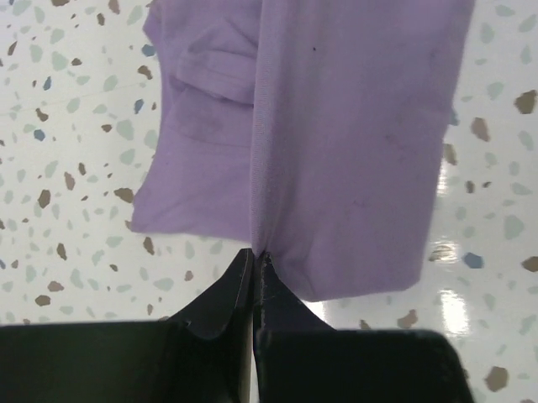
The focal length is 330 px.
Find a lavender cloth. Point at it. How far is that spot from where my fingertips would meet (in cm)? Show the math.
Where the fingertips would meet: at (256, 258), depth: about 14.8 cm
Lavender cloth: at (337, 164), depth: about 26.8 cm
Forward = object depth - fingertip depth = 26.8 - 14.8 = 12.0 cm
Right of the fingertips: about 6.0 cm
Down from the fingertips: about -5.7 cm
Straight-line distance = sqrt(forward^2 + right^2 + down^2) = sqrt(12.0^2 + 6.0^2 + (-5.7)^2) = 14.6 cm
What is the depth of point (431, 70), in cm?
26.6
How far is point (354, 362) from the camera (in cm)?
3.2
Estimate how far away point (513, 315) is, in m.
0.258
